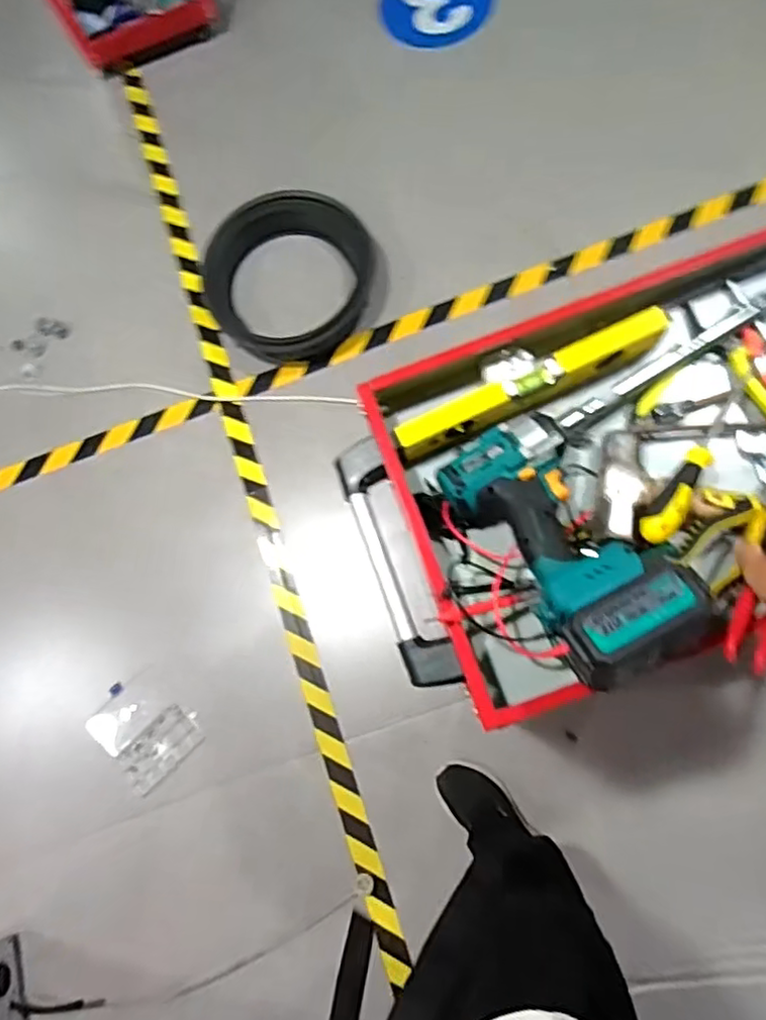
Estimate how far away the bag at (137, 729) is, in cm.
133.7
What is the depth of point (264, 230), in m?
1.41
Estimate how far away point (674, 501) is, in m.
0.60
